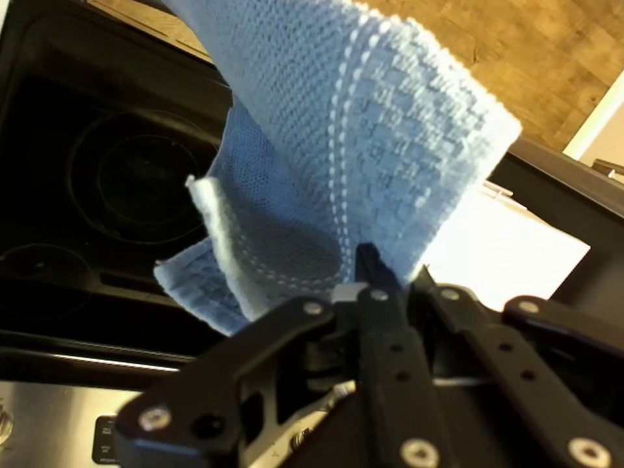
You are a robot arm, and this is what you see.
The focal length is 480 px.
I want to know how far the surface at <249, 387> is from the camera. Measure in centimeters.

10.0

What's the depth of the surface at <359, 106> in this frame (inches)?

6.1

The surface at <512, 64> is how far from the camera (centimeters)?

177.5

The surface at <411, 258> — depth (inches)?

5.8

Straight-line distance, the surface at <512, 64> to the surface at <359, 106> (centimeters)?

186.8

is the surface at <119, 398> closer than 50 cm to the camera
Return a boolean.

False

